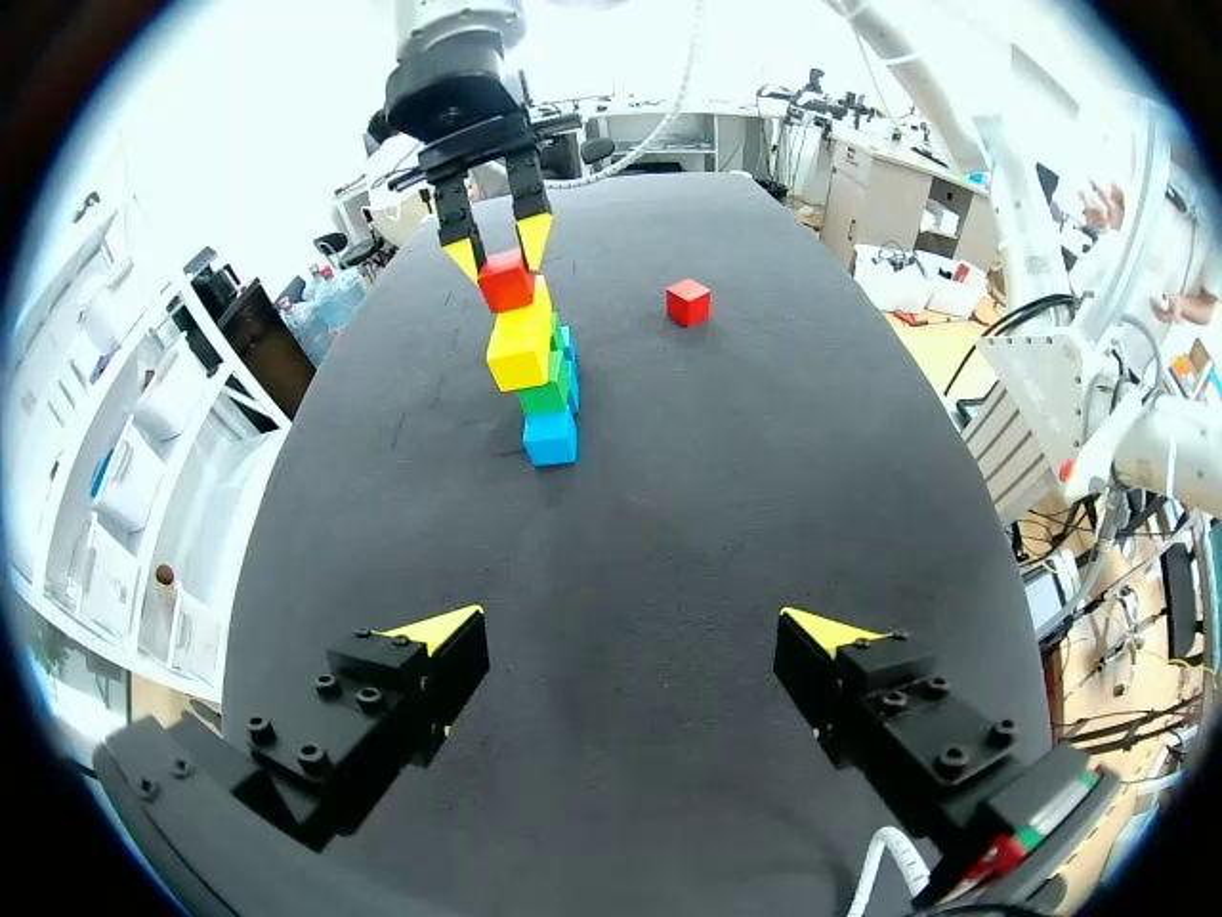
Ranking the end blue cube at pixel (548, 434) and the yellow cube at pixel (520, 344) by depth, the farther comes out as the end blue cube.
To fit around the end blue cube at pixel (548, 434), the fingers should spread 0.035 m.
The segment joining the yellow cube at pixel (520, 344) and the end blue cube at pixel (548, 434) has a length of 0.064 m.
